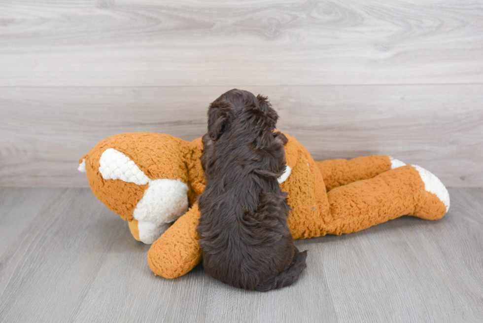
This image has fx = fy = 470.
How long is the orange plush toy in reality?
=> 18.9 inches.
How far away does the orange plush toy sit from the point where this was shot?
=> 24.9 inches.
